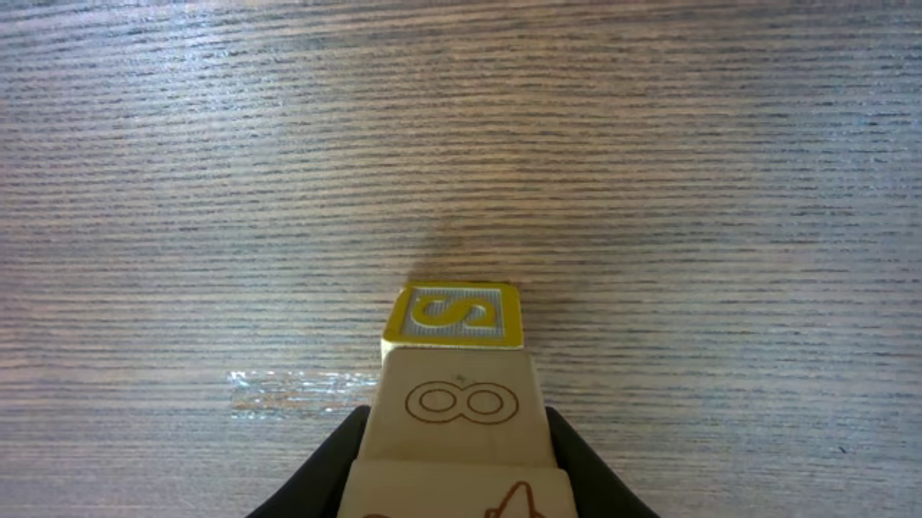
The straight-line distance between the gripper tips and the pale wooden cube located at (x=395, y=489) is 3.2 centimeters.
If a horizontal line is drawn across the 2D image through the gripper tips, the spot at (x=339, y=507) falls below it.
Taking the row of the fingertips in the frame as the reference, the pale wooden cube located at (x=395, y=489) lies below it.
